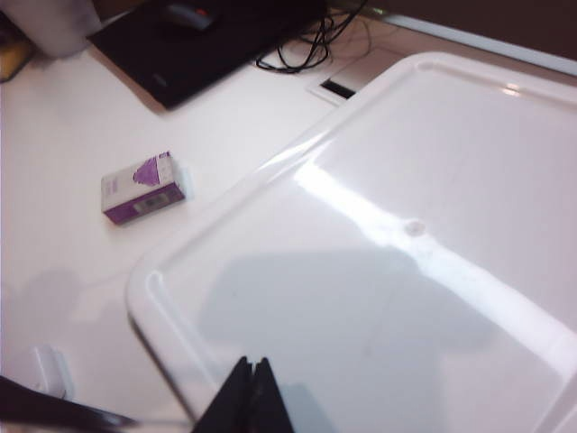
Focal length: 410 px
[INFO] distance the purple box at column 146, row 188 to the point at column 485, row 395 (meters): 0.32
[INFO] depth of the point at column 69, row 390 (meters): 0.31
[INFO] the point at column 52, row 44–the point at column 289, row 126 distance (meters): 0.57
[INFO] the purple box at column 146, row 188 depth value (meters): 0.40
